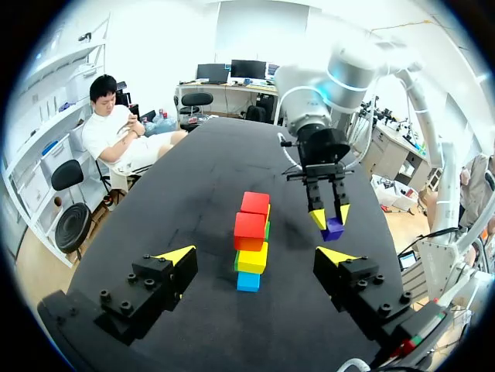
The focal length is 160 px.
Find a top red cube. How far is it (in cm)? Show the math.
Pixel: (255, 201)
Edges: (242, 201), (267, 206)
Size in the image = sqrt((267 - 242)^2 + (206 - 201)^2) = 25 px
Physical size ≈ 3.0 cm
Distance from the camera = focal length * physical size / size in the image = 160 * 3.0 / 25 = 19.2 cm
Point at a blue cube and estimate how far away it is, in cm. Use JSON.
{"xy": [248, 282], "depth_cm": 19.6}
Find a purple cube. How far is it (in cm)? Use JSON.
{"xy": [334, 230], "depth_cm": 24.4}
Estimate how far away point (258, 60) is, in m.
2.193
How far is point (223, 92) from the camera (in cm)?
252.8
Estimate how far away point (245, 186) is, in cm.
38.5
